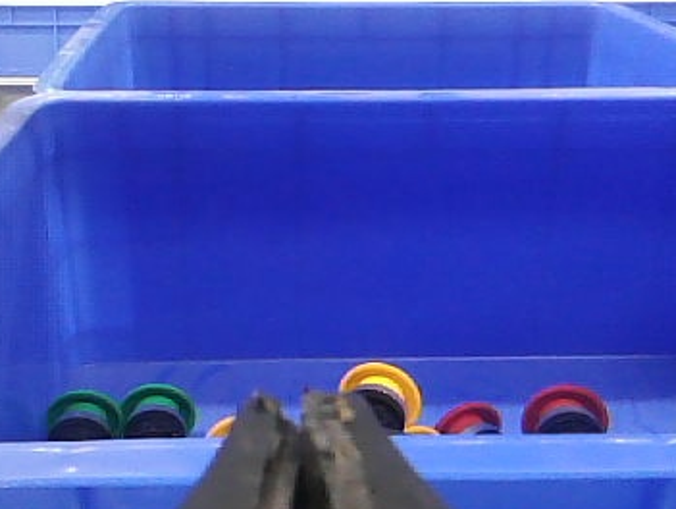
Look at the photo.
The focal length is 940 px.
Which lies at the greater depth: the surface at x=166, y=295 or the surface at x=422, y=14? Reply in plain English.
The surface at x=422, y=14 is the more distant one.

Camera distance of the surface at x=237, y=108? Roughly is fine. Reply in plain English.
Maybe 49 cm.

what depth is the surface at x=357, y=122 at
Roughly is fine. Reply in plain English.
Close to 50 cm.

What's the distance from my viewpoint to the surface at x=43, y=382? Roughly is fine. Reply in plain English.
That's 47 cm.

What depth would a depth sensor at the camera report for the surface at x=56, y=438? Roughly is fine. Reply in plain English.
Roughly 43 cm from the viewpoint.

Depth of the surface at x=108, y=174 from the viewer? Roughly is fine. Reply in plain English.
50 cm.

